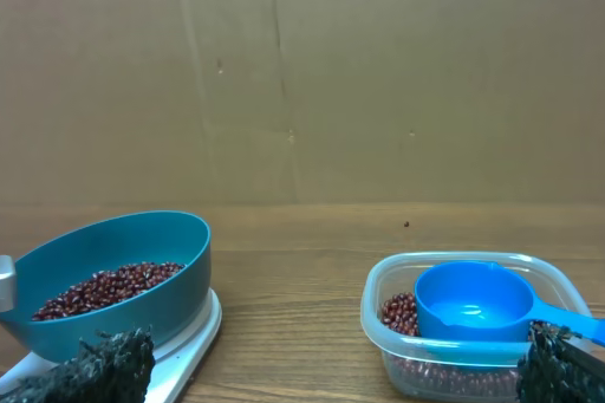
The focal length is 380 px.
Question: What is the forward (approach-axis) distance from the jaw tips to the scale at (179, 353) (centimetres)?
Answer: 17.1 cm forward.

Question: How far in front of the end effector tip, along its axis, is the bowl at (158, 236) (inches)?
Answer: 10.9 in along the approach axis.

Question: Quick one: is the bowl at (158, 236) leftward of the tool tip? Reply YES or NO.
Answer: YES

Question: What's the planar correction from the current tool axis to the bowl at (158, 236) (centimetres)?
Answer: Aligning the claw with the bowl at (158, 236) in gripper coordinates takes 19.3 cm left and 11.8 cm down.

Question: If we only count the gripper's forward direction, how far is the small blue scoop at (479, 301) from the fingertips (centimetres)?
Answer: Looks like 18.8 cm.

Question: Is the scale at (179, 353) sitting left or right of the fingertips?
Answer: Left, that's it.

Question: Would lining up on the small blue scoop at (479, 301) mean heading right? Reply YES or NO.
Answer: YES

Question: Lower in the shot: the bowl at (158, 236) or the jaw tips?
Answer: In the shot, the jaw tips appear lower than the bowl at (158, 236).

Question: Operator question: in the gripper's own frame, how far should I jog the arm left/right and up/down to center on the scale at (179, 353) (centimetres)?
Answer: The in-plane displacement from the gripper axis to the scale at (179, 353) amounts to 14.0 cm left and 17.3 cm down.

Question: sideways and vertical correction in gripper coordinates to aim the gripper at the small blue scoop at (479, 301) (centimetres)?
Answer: It's 11.2 cm right and 13.0 cm down in the gripper's frame.

